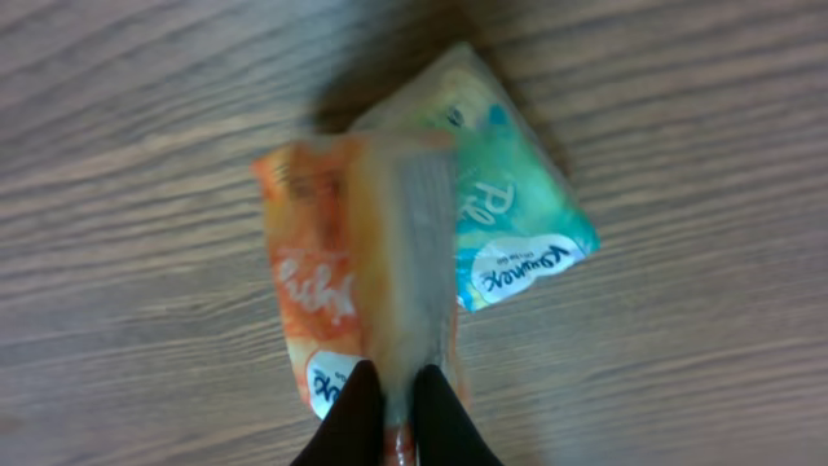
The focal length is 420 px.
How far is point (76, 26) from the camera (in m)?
0.121
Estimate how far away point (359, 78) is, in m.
0.128
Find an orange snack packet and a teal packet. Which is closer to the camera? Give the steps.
Orange snack packet: pixel (378, 277), depth ≈ 7.5 cm
Teal packet: pixel (527, 234), depth ≈ 12.1 cm
Comparison: 7.5 < 12.1
Closer: orange snack packet
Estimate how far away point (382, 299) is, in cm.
7.5
